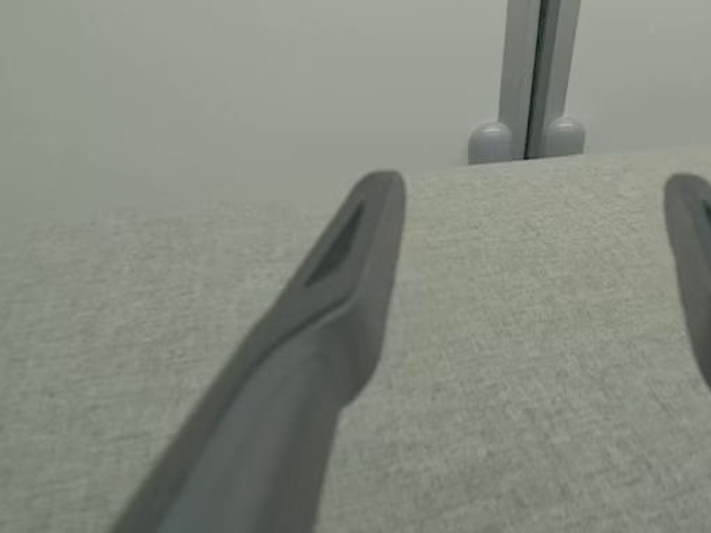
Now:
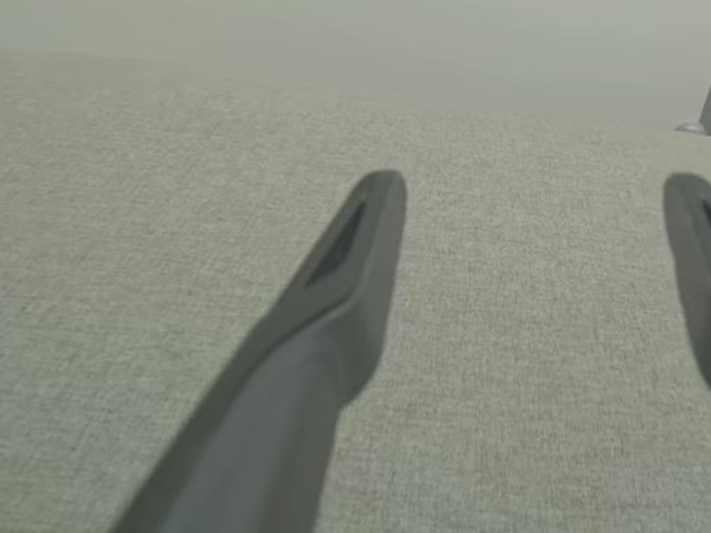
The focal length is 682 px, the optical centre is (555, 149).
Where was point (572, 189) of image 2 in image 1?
hidden
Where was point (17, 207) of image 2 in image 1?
out of view
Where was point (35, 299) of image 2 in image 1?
out of view
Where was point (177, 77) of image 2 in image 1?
out of view
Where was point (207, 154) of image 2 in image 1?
out of view
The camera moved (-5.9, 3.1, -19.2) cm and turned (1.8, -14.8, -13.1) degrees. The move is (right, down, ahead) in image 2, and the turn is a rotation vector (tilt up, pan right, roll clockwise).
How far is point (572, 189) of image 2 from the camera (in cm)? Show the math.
In image 1: hidden, so can't triangulate
Estimated depth ≈ 36.8 cm
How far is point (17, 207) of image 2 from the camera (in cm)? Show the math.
In image 1: out of view, so can't triangulate
Estimated depth ≈ 28.2 cm
